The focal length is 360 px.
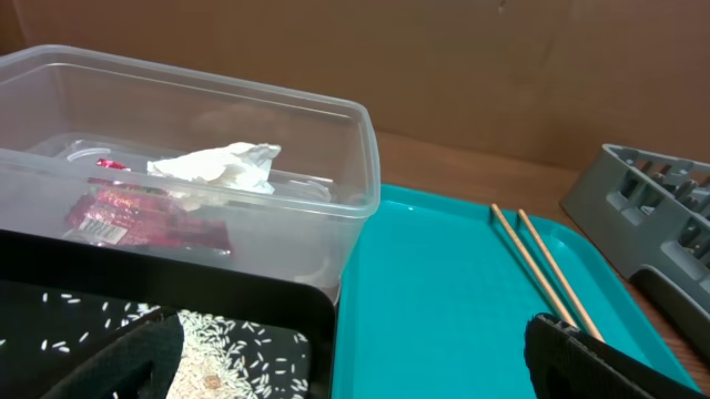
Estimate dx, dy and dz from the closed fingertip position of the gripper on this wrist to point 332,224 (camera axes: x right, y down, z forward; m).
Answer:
(-0.015, -0.018, 0.151)

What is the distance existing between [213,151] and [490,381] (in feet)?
0.98

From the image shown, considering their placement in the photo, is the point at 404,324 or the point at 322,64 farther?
the point at 322,64

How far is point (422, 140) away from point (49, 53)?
1.643 ft

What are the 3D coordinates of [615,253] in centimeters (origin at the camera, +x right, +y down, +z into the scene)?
(32.4, 6.6, 44.7)

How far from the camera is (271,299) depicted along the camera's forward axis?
0.842 feet

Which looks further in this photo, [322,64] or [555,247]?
[322,64]

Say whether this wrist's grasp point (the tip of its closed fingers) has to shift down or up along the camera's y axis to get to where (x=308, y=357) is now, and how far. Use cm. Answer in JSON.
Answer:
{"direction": "down", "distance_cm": 7.7}

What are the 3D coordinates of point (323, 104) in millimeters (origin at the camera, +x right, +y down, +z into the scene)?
(-34, -100, 374)

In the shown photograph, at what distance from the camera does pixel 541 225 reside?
45.6 centimetres

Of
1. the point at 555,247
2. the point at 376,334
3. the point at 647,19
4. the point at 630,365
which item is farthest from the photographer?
the point at 647,19

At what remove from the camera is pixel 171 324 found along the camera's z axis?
0.296 feet

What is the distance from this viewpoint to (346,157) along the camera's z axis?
394 millimetres

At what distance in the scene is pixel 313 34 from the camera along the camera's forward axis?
536 mm

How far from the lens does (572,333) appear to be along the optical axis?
3.10 inches

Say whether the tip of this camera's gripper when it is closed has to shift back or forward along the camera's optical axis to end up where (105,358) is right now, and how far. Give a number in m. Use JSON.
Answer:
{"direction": "back", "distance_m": 0.028}

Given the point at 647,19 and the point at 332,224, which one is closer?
the point at 332,224

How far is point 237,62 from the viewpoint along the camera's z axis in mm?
560

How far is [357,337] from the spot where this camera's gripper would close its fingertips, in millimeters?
197

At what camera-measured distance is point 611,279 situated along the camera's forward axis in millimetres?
391

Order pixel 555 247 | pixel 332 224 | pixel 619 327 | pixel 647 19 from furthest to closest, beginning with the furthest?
pixel 647 19 > pixel 555 247 > pixel 619 327 > pixel 332 224

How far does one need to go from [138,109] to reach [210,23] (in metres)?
0.23

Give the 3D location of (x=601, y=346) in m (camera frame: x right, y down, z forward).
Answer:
(0.050, 0.030, 0.073)

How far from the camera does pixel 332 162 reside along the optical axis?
16.21 inches

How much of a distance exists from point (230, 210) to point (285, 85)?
1.285ft

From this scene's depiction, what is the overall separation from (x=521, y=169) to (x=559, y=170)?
0.09 m

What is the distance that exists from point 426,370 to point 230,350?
0.468ft
